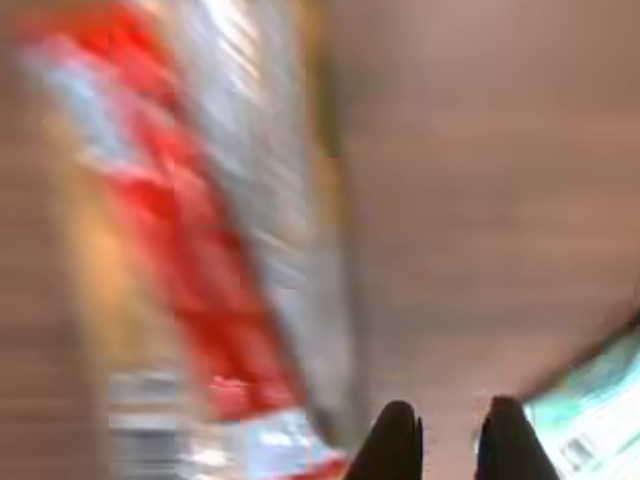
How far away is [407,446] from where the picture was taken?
80 millimetres

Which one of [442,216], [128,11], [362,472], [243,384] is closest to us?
[362,472]

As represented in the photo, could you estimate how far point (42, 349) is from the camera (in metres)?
0.247

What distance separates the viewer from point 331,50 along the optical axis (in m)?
0.213

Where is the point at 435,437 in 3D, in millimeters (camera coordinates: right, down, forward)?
(44, 74, 249)

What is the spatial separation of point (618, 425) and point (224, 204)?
0.153 m

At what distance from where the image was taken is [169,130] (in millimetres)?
184

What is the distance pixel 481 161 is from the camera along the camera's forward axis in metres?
0.220

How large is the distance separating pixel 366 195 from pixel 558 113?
0.234ft

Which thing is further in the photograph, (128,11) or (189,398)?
(189,398)

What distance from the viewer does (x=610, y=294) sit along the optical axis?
23.0cm

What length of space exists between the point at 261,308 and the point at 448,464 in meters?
0.105

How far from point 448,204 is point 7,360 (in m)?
0.158

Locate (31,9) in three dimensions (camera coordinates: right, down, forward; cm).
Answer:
(-7.3, -6.0, 18.4)

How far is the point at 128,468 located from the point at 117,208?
0.293 ft

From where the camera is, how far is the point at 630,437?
0.223 m

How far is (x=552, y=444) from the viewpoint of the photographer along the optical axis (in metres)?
0.228

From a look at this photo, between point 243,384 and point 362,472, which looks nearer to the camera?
point 362,472

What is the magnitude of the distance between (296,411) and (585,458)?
105 mm

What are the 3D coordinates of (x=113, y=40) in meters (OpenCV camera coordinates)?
(-0.052, -0.052, 0.179)

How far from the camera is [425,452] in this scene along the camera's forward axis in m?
0.250

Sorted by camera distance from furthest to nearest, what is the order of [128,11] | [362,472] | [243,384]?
[243,384], [128,11], [362,472]

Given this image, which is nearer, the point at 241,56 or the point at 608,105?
the point at 241,56
